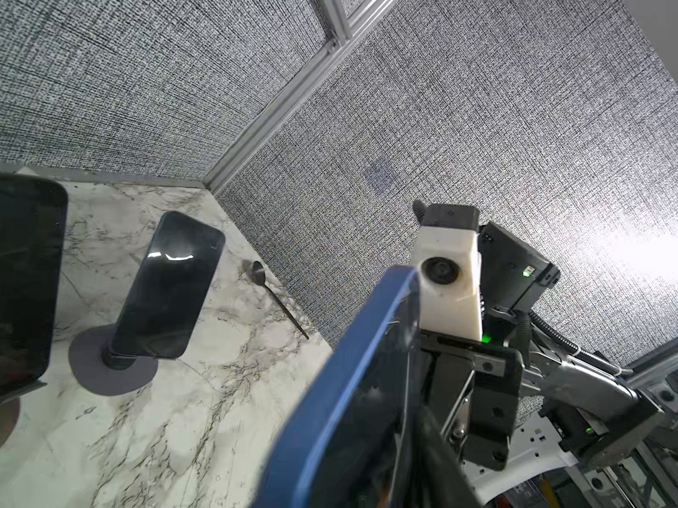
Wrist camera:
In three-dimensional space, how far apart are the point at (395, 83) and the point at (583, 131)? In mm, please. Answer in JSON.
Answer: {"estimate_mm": 431}
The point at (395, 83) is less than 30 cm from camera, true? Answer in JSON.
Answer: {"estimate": false}
